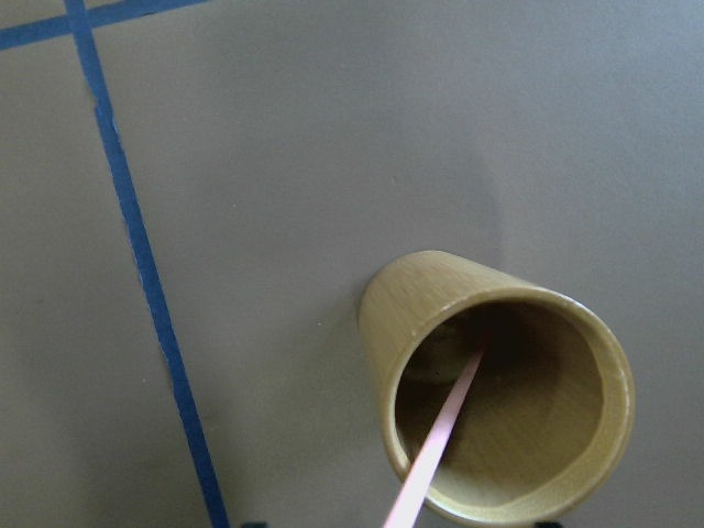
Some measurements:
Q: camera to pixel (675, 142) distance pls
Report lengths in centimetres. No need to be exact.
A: 29 centimetres.
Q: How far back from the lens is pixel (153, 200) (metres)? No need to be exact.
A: 0.28 metres.
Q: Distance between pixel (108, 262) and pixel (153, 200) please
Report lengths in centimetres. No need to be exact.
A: 4 centimetres.
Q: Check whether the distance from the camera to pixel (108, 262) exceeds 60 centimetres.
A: No.
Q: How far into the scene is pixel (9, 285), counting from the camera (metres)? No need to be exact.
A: 0.28 metres.
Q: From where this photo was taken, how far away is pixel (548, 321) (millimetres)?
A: 199 millimetres.
